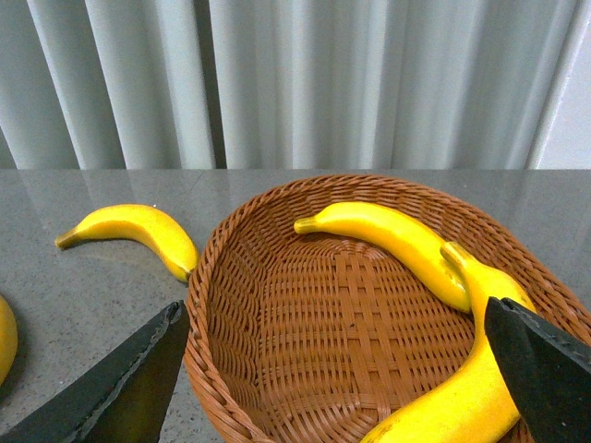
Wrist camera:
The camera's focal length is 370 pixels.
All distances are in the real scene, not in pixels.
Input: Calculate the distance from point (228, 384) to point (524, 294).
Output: Approximately 203mm
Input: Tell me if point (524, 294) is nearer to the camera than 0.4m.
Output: Yes
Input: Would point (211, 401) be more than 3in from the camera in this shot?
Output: Yes
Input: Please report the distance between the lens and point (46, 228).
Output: Approximately 460mm
